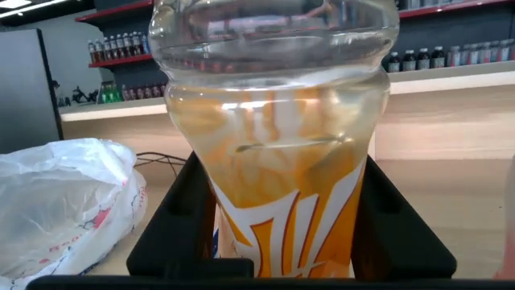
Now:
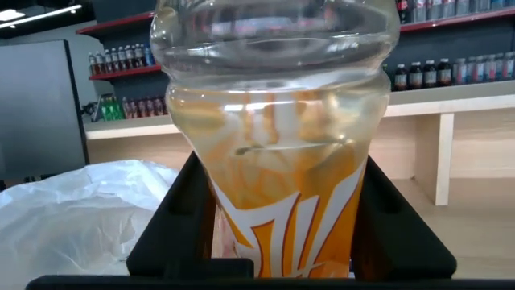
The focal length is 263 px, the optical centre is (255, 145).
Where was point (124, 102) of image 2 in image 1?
[123, 90]
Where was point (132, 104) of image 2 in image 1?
[131, 91]
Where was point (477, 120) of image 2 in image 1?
[413, 105]
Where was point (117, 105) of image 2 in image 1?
[117, 92]
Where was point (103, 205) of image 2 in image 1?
[66, 178]
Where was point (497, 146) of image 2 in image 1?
[433, 130]
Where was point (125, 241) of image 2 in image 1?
[87, 209]
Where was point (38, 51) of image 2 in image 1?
[15, 39]
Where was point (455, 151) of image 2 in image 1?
[395, 135]
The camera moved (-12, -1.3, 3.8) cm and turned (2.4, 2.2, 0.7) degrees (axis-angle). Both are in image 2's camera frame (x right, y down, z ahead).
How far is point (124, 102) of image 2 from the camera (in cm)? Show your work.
In image 1: (123, 90)
Lens distortion: small
Corrected for the turn = (123, 90) rotated by (-2.4, -2.2, -0.7) degrees = (111, 102)
Parallax in x = 111 - 124 = -13 px
Pixels from centre = 111 - 255 = -144 px
Depth = (focal length · move right - pixels from centre · move ahead) / parallax = (263 · (-12) - (-144) · 3.8) / (-13) = (-3156 - (-547.2)) / (-13) = -2608.8 / (-13) = 200.7 cm
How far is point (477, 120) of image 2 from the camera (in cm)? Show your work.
In image 1: (413, 105)
Lens distortion: small
Corrected for the turn = (413, 105) rotated by (-2.4, -2.2, -0.7) degrees = (398, 115)
Parallax in x = 398 - 477 = -79 px
Pixels from centre = 398 - 255 = 143 px
Depth = (focal length · move right - pixels from centre · move ahead) / parallax = (263 · (-12) - 143 · 3.8) / (-79) = (-3156 - 543.4) / (-79) = -3699.4 / (-79) = 46.8 cm
